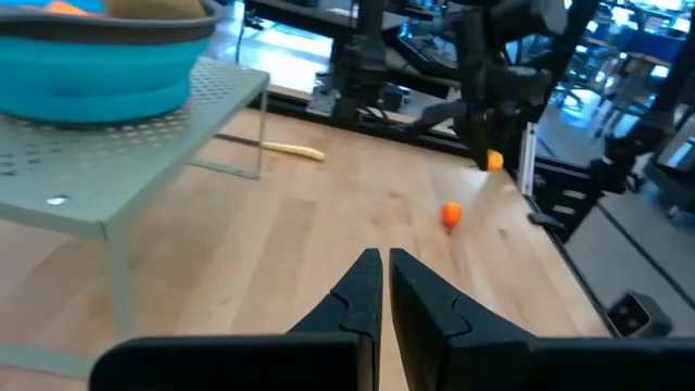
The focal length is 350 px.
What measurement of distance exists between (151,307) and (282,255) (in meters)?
0.14

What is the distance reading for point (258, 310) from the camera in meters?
0.33

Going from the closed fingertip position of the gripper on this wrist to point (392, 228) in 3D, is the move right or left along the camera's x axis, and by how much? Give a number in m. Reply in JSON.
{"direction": "right", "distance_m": 0.048}

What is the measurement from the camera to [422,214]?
0.54 meters

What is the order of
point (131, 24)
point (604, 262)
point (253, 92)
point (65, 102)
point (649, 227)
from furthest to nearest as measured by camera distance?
point (649, 227)
point (604, 262)
point (253, 92)
point (65, 102)
point (131, 24)

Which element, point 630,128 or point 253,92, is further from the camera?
point 630,128

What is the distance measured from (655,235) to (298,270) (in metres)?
3.24

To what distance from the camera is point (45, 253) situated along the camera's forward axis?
0.33 m

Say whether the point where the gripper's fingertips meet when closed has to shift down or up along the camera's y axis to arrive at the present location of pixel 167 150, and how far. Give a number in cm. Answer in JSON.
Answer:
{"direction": "up", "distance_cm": 5.3}

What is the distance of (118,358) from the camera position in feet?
0.12

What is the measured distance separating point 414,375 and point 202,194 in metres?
0.43

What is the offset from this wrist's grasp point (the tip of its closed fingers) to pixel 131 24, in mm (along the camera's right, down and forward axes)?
(-133, -117, 85)

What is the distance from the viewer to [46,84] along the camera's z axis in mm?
204

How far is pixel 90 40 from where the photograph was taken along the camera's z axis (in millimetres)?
191

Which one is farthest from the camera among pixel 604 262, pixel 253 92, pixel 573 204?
pixel 604 262

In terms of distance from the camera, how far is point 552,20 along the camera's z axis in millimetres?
396

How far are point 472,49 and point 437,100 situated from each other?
2.244 feet

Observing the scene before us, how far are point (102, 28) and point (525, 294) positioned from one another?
1.570ft

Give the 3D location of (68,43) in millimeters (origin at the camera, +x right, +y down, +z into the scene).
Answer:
(-152, -84, 188)

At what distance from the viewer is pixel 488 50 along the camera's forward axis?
44.9 centimetres

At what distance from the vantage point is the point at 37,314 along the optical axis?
28.2cm

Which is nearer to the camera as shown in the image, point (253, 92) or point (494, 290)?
point (253, 92)

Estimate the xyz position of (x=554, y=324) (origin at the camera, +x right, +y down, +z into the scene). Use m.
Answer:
(0.236, 0.145, 0.402)

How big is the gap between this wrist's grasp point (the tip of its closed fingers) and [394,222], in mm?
397

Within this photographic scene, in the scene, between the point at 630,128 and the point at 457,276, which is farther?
the point at 630,128

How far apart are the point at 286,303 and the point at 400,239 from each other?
18.7 centimetres

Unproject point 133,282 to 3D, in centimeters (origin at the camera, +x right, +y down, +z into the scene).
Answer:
(-20.3, 7.8, 32.6)
